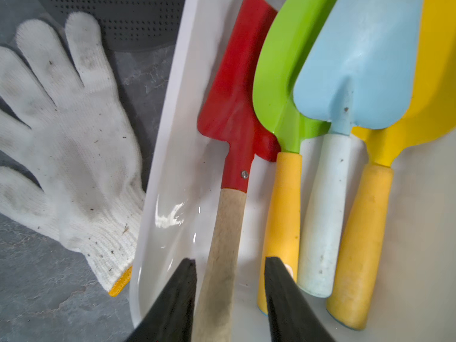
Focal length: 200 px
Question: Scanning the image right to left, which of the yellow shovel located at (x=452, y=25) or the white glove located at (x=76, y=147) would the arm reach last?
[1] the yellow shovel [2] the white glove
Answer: [2] the white glove

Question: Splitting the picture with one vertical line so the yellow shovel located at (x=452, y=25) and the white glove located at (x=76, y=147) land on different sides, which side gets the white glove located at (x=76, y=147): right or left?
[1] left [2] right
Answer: [1] left

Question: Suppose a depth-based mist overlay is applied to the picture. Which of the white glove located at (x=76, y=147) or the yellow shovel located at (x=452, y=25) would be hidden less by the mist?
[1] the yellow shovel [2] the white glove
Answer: [1] the yellow shovel

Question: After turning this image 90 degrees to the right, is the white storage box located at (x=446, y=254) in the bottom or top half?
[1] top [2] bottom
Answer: [2] bottom

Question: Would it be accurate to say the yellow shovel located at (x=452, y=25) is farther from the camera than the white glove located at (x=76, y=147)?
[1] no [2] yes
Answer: [1] no

